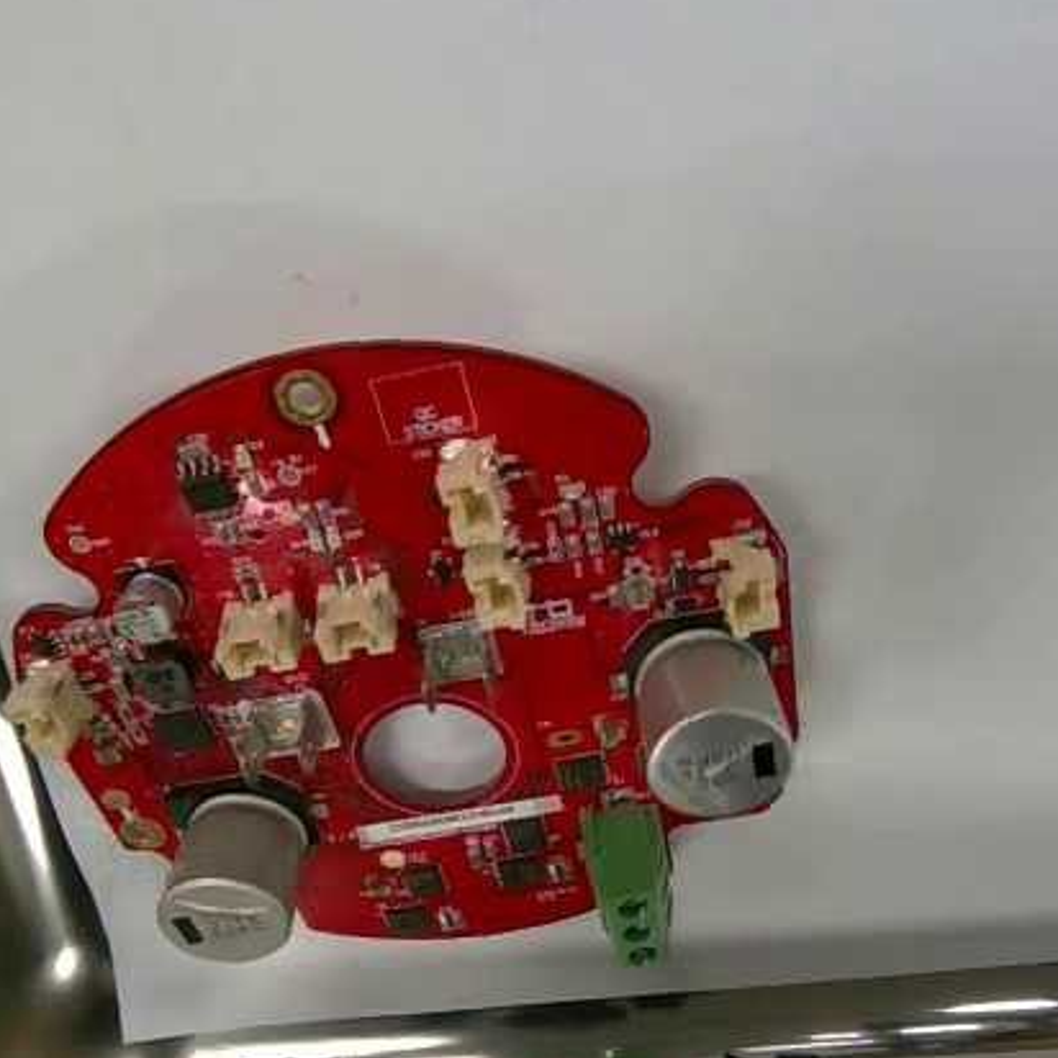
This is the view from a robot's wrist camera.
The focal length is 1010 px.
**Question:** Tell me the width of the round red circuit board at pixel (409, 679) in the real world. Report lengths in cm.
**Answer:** 9.2 cm

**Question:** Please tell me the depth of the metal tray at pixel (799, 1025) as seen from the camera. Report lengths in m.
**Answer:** 0.153 m

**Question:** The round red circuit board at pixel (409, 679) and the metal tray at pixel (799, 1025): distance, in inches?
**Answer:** 3.3 in

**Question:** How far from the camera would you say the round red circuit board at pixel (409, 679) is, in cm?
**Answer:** 12.1 cm

